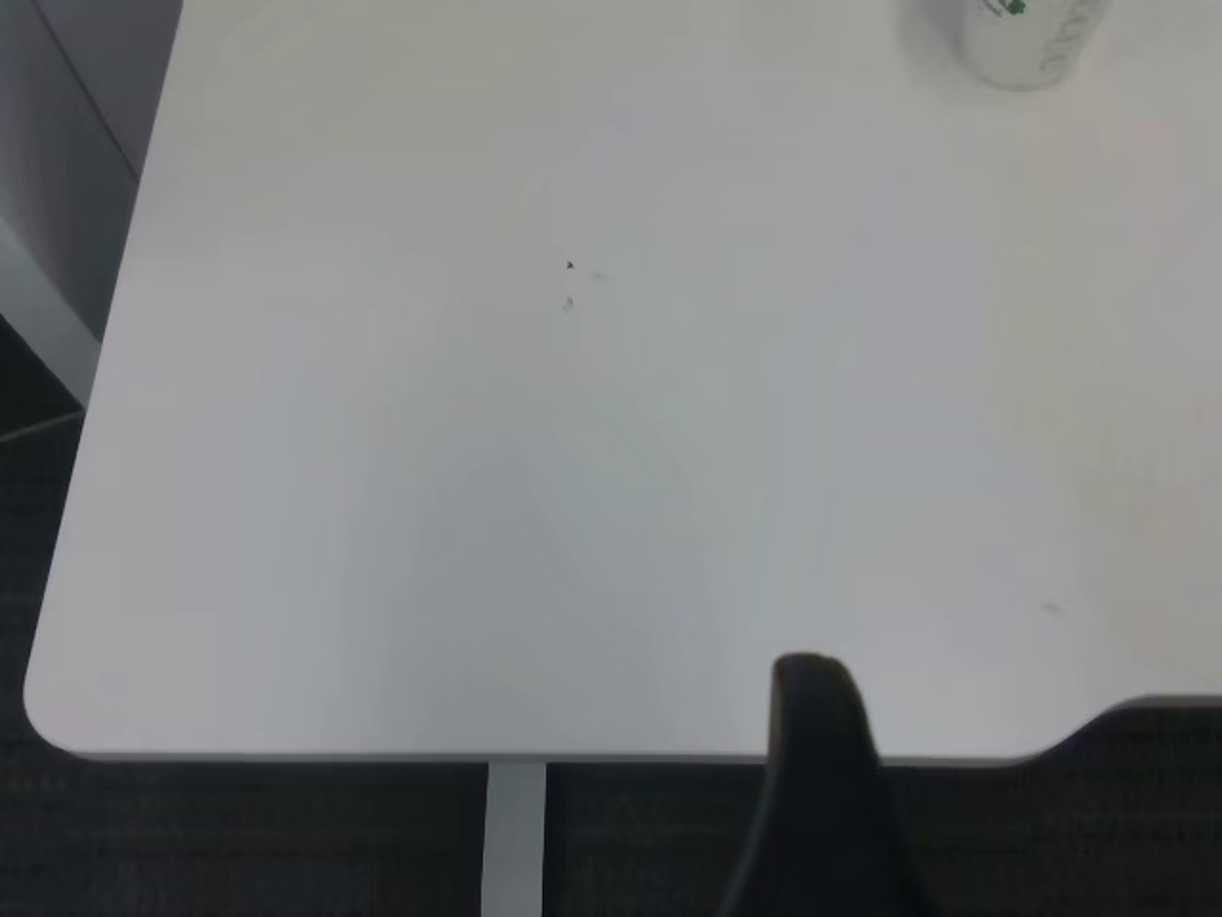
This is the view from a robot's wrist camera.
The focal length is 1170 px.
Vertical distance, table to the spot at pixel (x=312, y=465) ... 0 millimetres
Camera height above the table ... 473 millimetres
